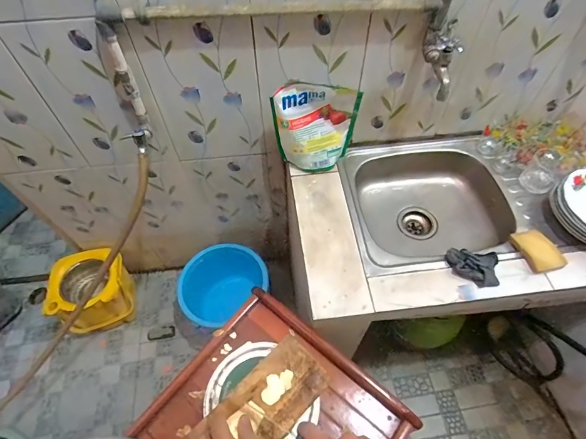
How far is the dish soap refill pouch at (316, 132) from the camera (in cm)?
85.9
